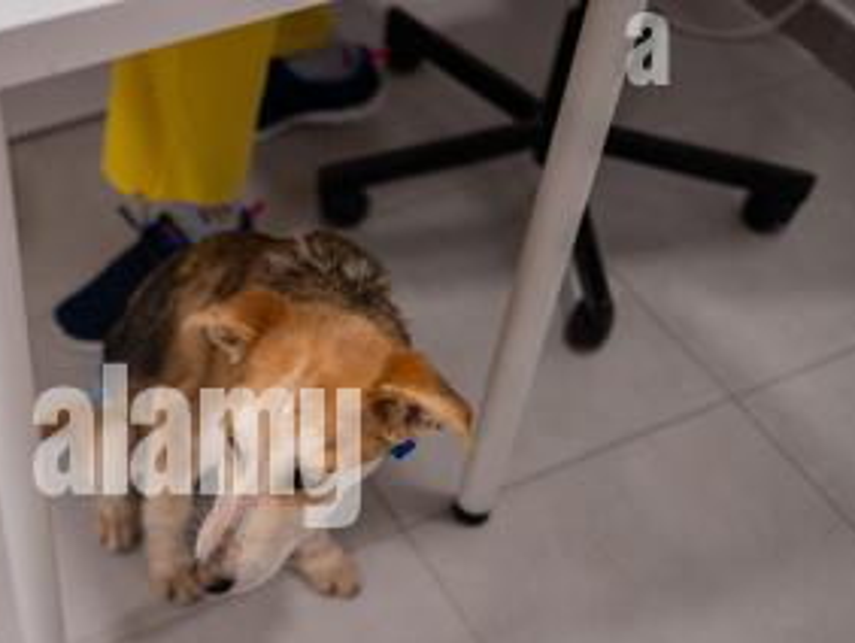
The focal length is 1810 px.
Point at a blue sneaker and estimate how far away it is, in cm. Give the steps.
Position in the image: (319, 95)
Endpoints: (259, 116), (380, 77)
Span in the image = √((380 − 259)² + (116 − 77)²) = 127 px
Actual span ≈ 18.7 cm
Distance = focal length × actual span ÷ span in the image = 1810 × 18.7 ÷ 127 = 266.5 cm
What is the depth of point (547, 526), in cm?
228.7
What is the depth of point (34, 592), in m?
1.95
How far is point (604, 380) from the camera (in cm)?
244.0
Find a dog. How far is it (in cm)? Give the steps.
Position in the image: (259, 353)
Endpoints: (201, 595), (322, 232)
Span in the image = √((322 − 201)² + (595 − 232)²) = 383 px
Actual span ≈ 38.4 cm
Distance = focal length × actual span ÷ span in the image = 1810 × 38.4 ÷ 383 = 181.5 cm
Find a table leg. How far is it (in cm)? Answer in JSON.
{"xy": [1, 368], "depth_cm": 166.0}
